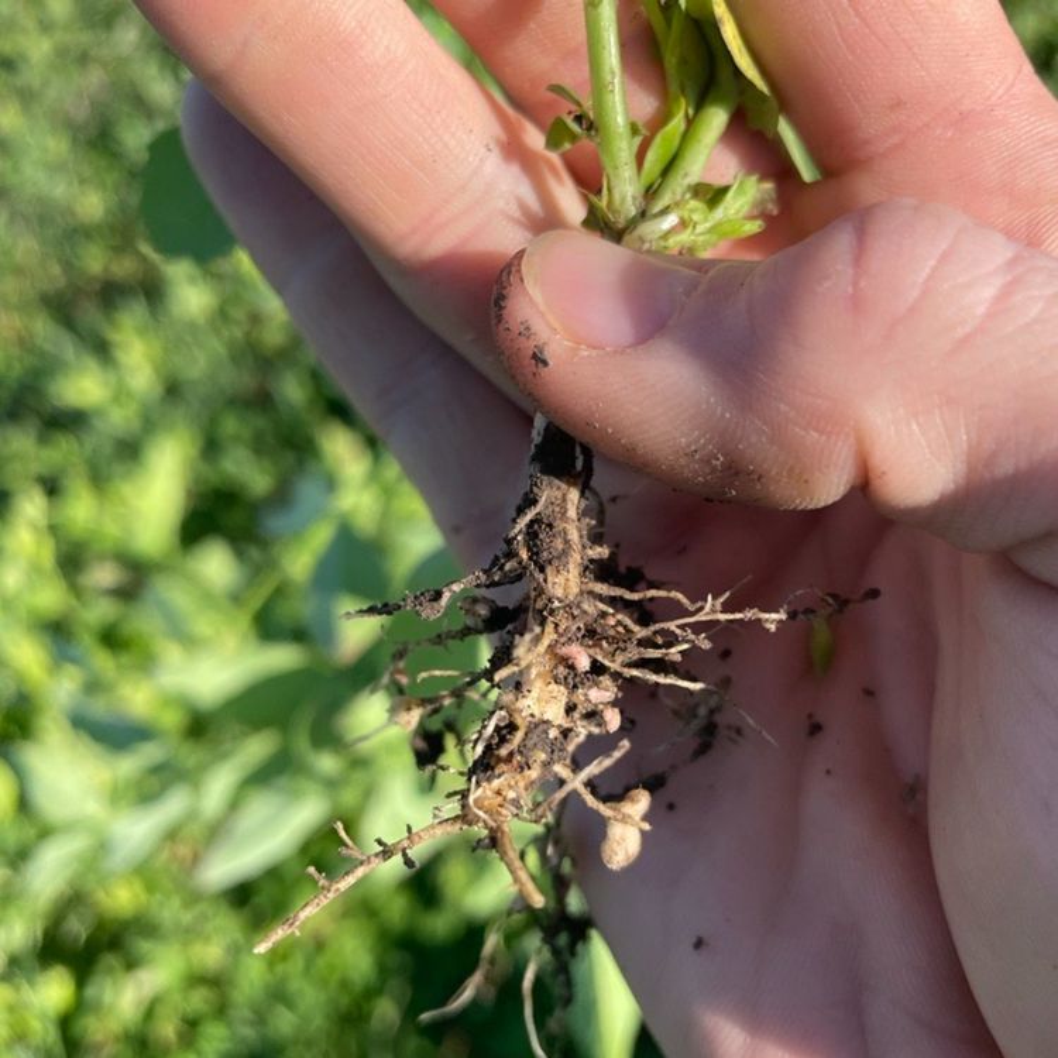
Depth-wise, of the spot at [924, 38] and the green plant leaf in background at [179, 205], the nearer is the spot at [924, 38].
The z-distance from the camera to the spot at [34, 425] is 40.1 cm.
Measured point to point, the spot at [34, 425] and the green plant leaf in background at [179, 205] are 11.5 cm apart.
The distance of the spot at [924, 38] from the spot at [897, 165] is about 1.8 cm.
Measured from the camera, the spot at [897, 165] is 25.7 cm away.
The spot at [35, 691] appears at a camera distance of 33.3 cm.
